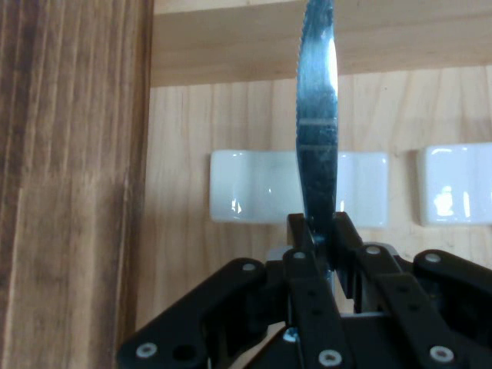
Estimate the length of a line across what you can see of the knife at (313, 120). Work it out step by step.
True size ≈ 1.5 cm
Edges: (296, 120), (337, 120)
Apparent size = 337 - 296 = 41 px
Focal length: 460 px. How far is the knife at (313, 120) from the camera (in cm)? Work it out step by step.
Depth = focal length · true size / apparent size = 460 · 1.5 / 41 = 16.8 cm
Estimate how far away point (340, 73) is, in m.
0.285
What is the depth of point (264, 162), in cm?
26.8
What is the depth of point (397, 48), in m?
0.252
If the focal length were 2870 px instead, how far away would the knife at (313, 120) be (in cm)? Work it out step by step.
Depth = focal length · true size / apparent size = 2870 · 1.5 / 41 = 105.0 cm
